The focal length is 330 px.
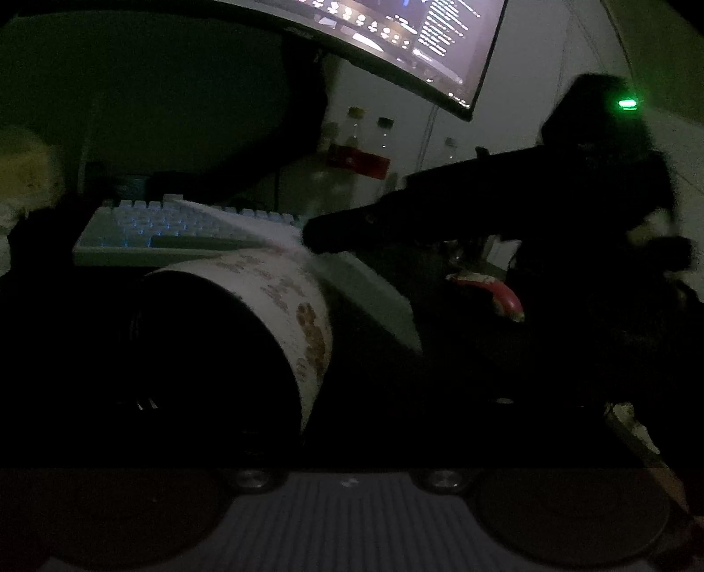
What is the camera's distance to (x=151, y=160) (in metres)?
0.434

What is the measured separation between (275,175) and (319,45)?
309 mm

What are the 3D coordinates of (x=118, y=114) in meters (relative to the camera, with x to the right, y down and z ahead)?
(-0.364, -0.288, 0.365)

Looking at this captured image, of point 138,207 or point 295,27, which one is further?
point 138,207

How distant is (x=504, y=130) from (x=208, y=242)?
0.884 m

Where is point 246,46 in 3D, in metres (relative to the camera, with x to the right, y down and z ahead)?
(-0.165, -0.415, 0.408)

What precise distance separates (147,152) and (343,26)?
365mm

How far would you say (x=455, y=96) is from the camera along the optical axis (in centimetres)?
38.1

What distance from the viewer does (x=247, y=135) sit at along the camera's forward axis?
1.625 ft

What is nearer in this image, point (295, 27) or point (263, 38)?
point (295, 27)

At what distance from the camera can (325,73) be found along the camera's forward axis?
0.507 metres

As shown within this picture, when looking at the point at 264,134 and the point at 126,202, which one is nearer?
the point at 126,202

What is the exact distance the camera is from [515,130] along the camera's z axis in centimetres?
80.2

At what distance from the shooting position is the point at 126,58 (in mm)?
322

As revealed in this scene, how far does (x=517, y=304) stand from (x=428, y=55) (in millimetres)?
342

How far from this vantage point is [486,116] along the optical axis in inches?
28.58

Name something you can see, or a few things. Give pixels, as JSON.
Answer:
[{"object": "container", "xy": [247, 325]}, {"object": "white tissue", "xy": [281, 237]}]

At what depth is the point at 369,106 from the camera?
582mm
